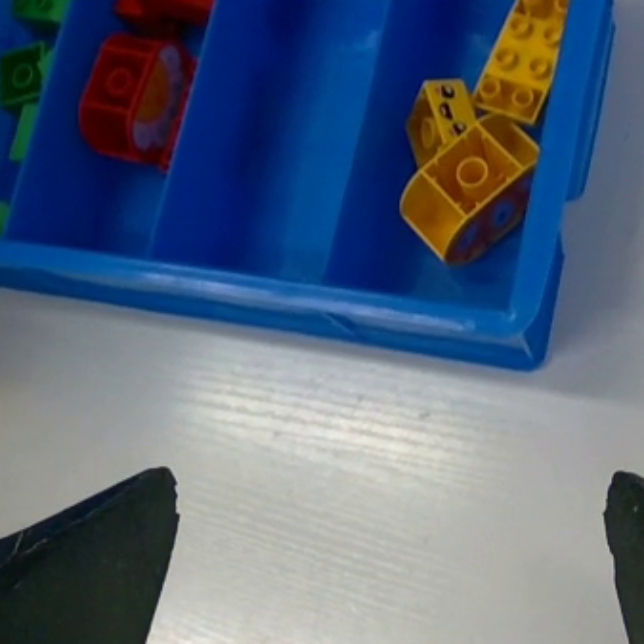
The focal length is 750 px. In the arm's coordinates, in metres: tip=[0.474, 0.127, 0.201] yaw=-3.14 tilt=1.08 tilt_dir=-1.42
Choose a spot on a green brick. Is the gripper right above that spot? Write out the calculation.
Green brick: pixel (23, 65)
Going straight down, the gripper lands at: (521, 517)
Offset right in the picture ≈ -0.260 m
Offset up in the picture ≈ 0.241 m
Picture right, in the arm's axes = (cos(yaw), sin(yaw)) = (cos(-3.14), sin(-3.14)) = (-1.000, -0.002)
Picture up, in the arm's axes = (-sin(yaw), cos(yaw)) = (0.002, -1.000)
Move = offset right * picture right + offset up * picture up = -0.260 * (-1.000, -0.002) + 0.241 * (0.002, -1.000) = (0.260, -0.240) m
New position = tip + move = (0.474, 0.127) + (0.260, -0.240) = (0.734, -0.113) m
Distance to move = sqrt(0.260^2 + (-0.240)^2) = 0.354 m
Lined up (within 0.02 m)? 0.354 >= 0.02, so no
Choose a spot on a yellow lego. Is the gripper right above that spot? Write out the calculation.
Yellow lego: pixel (516, 79)
Going straight down, the gripper lands at: (521, 517)
Offset right in the picture ≈ 0.006 m
Offset up in the picture ≈ 0.192 m
Picture right, in the arm's axes = (cos(yaw), sin(yaw)) = (cos(-3.14), sin(-3.14)) = (-1.000, -0.002)
Picture up, in the arm's axes = (-sin(yaw), cos(yaw)) = (0.002, -1.000)
Move = offset right * picture right + offset up * picture up = 0.006 * (-1.000, -0.002) + 0.192 * (0.002, -1.000) = (-0.006, -0.192) m
New position = tip + move = (0.474, 0.127) + (-0.006, -0.192) = (0.468, -0.065) m
Distance to move = sqrt((-0.006)^2 + (-0.192)^2) = 0.192 m
Lined up (within 0.02 m)? 0.192 >= 0.02, so no
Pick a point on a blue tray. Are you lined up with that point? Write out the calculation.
Blue tray: pixel (274, 228)
Going straight down, the gripper lands at: (521, 517)
Offset right in the picture ≈ -0.120 m
Offset up in the picture ≈ 0.144 m
Picture right, in the arm's axes = (cos(yaw), sin(yaw)) = (cos(-3.14), sin(-3.14)) = (-1.000, -0.002)
Picture up, in the arm's axes = (-sin(yaw), cos(yaw)) = (0.002, -1.000)
Move = offset right * picture right + offset up * picture up = -0.120 * (-1.000, -0.002) + 0.144 * (0.002, -1.000) = (0.120, -0.144) m
New position = tip + move = (0.474, 0.127) + (0.120, -0.144) = (0.594, -0.017) m
Distance to move = sqrt(0.120^2 + (-0.144)^2) = 0.187 m
Lined up (within 0.02 m)? 0.187 >= 0.02, so no
